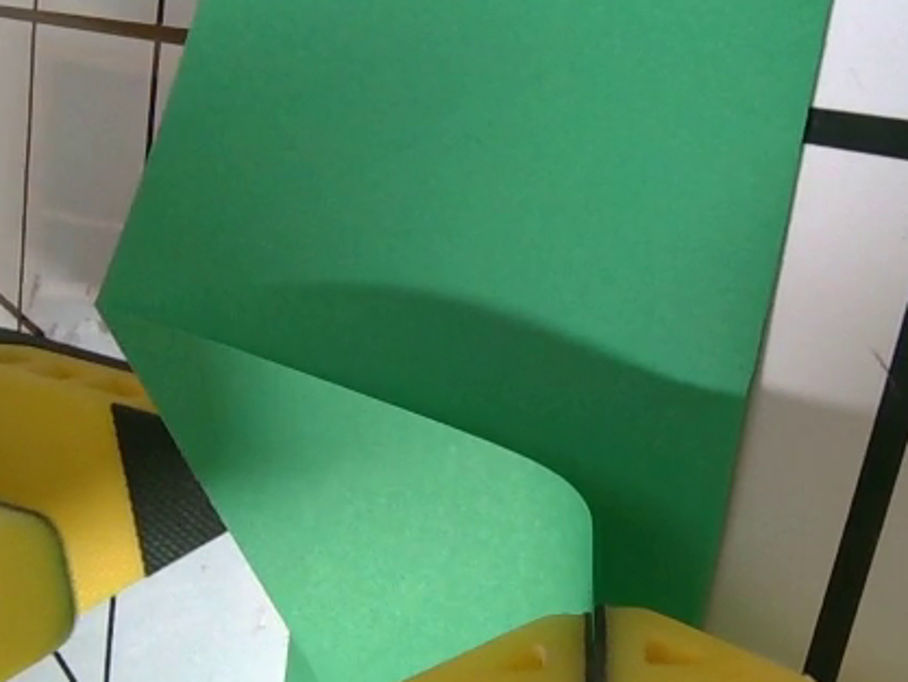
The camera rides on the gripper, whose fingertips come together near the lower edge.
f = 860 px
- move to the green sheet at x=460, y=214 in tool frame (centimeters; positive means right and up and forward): (-2, +3, +6)
